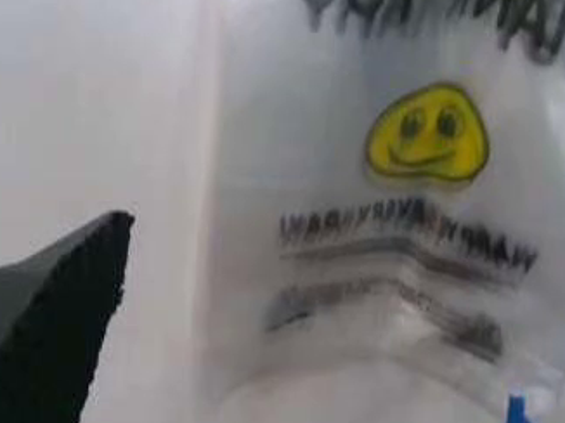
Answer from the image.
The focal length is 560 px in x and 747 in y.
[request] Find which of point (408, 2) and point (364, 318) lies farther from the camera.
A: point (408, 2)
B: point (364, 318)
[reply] B: point (364, 318)
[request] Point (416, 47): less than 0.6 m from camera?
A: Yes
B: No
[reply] A: Yes
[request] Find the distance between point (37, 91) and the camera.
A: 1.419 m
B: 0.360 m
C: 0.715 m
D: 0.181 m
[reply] B: 0.360 m
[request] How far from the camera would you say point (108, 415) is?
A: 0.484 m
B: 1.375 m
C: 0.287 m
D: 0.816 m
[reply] A: 0.484 m
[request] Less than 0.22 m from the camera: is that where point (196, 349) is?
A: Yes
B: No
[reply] B: No
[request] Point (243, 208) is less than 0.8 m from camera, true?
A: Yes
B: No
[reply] A: Yes
